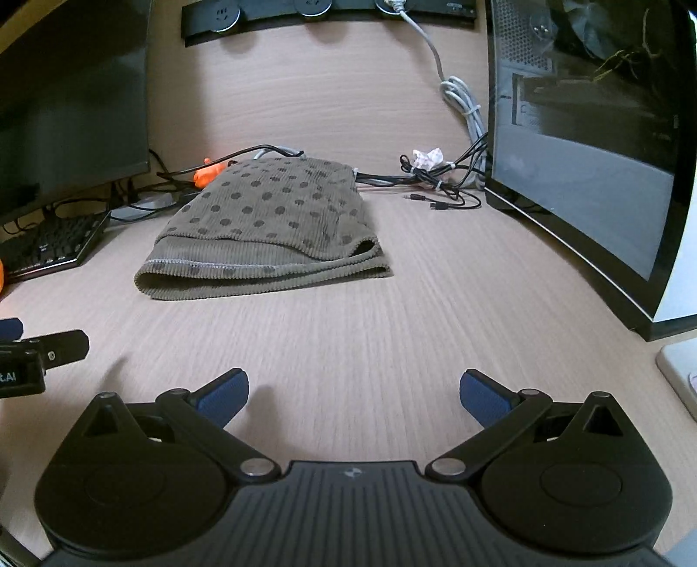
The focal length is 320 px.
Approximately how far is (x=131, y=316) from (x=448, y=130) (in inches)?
20.28

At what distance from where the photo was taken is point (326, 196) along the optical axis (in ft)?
1.05

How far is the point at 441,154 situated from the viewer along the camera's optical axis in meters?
0.47

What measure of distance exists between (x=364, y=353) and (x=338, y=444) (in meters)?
0.07

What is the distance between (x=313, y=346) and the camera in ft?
0.66

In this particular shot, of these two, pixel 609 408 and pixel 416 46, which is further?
pixel 416 46

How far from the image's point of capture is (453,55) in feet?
1.32

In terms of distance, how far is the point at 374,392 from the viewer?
0.17m

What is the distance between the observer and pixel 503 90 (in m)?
0.35

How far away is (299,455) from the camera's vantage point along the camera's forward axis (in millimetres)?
137

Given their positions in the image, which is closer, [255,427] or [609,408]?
[609,408]

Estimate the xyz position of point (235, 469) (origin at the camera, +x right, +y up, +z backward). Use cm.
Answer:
(-2.4, -3.3, -5.5)

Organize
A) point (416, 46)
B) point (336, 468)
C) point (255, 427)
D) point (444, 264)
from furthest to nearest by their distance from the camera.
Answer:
point (416, 46), point (444, 264), point (255, 427), point (336, 468)

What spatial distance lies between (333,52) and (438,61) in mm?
165

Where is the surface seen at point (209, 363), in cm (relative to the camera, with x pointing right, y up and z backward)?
(-9.2, -4.0, -18.7)

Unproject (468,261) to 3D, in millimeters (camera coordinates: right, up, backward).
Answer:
(105, 36, -296)

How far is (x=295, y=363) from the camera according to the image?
0.19 m

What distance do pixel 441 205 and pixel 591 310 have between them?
0.26 m

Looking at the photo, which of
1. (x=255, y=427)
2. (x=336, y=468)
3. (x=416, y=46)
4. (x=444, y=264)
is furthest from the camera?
(x=416, y=46)

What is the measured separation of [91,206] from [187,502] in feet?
2.30

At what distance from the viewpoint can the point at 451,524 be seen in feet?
0.13

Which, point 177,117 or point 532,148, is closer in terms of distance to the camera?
point 532,148

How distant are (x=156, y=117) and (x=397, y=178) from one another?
0.46m
